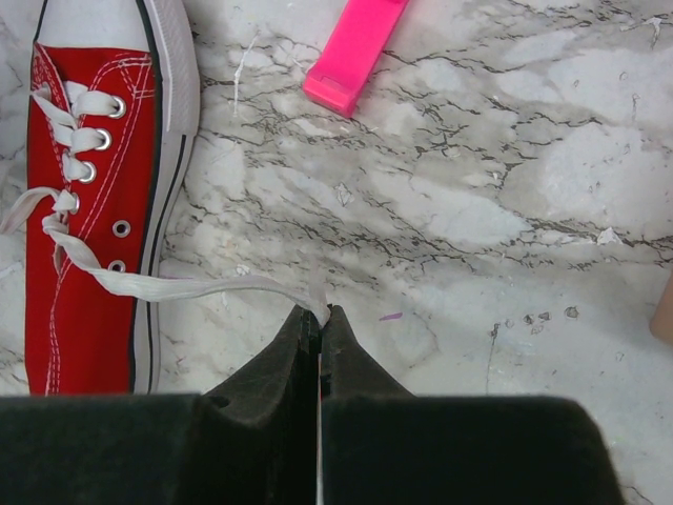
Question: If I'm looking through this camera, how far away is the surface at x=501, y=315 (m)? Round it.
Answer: Roughly 0.22 meters.

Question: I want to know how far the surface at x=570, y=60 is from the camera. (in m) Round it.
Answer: Around 0.20 meters.

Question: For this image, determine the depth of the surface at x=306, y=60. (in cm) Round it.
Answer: Approximately 23 centimeters.

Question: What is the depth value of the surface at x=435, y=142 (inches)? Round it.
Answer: Roughly 9 inches from the viewpoint.

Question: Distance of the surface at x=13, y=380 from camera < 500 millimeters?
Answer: Yes.

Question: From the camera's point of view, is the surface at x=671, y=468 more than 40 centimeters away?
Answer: No.

